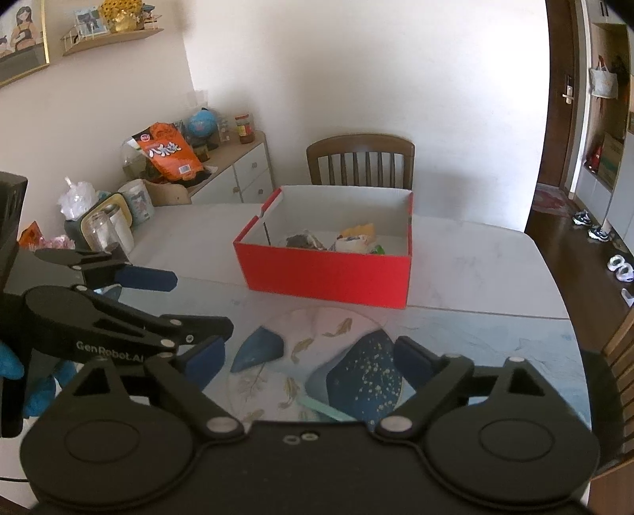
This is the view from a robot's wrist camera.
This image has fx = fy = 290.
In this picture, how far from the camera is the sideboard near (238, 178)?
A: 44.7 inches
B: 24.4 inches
A
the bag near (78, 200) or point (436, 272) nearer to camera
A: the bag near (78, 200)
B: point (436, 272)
B
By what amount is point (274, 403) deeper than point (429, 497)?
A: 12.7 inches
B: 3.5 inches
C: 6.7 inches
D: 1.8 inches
A
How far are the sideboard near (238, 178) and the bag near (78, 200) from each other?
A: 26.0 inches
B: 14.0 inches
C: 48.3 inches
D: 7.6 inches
A
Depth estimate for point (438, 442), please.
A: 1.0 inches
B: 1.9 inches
B
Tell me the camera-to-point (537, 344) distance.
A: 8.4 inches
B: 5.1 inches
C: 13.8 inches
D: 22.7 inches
C
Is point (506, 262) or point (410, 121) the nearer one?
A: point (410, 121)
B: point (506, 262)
B
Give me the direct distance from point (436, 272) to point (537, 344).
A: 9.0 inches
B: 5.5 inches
A
